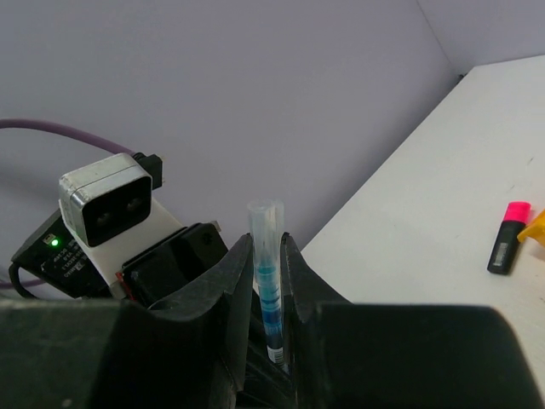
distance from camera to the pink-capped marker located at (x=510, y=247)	39.7 centimetres
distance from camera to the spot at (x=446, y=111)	70.2 centimetres
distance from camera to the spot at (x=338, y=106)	74.8 centimetres
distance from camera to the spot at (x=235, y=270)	10.2 centimetres
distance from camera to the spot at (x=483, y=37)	70.6 centimetres
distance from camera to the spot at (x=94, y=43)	55.7 centimetres
